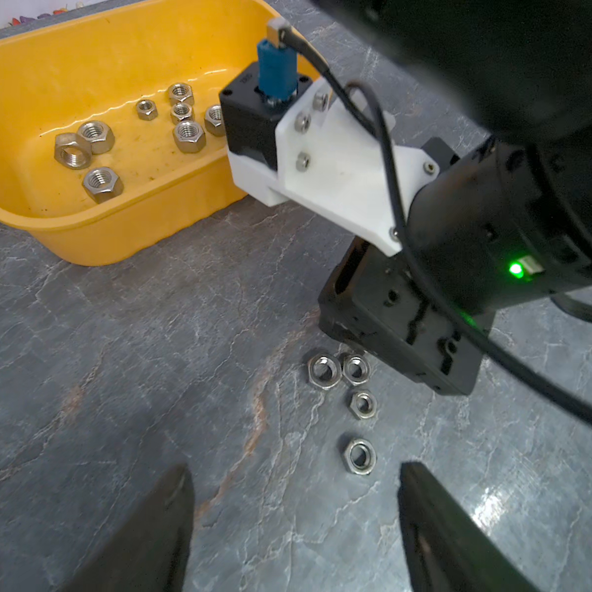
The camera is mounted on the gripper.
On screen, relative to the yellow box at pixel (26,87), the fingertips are lower.
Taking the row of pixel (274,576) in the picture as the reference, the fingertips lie above it.
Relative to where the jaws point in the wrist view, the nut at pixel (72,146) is 7 cm up.
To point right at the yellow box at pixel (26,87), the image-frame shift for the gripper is up.
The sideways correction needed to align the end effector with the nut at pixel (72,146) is 17 cm to the left.
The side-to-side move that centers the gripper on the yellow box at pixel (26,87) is 20 cm to the left.
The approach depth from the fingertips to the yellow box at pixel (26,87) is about 23 cm.
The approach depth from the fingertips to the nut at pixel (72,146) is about 21 cm.
